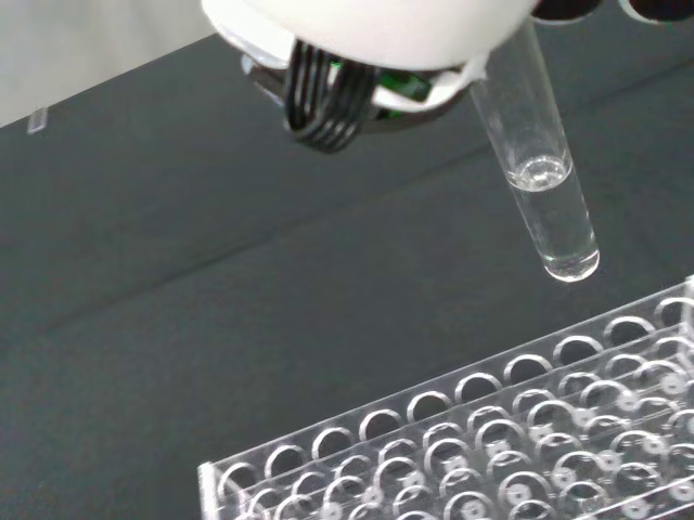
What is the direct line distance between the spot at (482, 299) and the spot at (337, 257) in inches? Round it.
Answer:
4 inches.
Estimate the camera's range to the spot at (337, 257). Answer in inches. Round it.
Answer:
19 inches.
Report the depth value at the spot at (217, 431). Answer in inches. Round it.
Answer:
16 inches.
